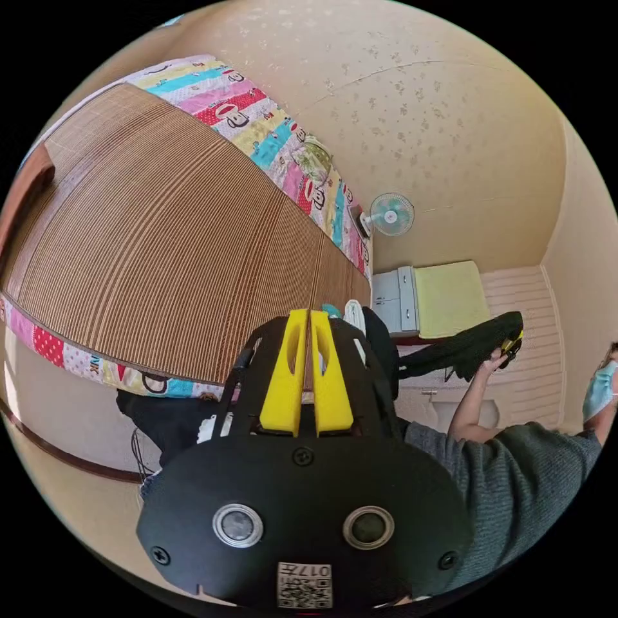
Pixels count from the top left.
**Depth of the point at (x=379, y=282) from the viewer?**
2369 mm

**Point to a brown woven mat, then give the depth in mm.**
(x=161, y=257), 335 mm

**Given 3000 mm, is the point at (x=389, y=179) nearer the camera than that? (Y/N)**
Y

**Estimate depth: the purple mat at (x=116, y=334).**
Not in view

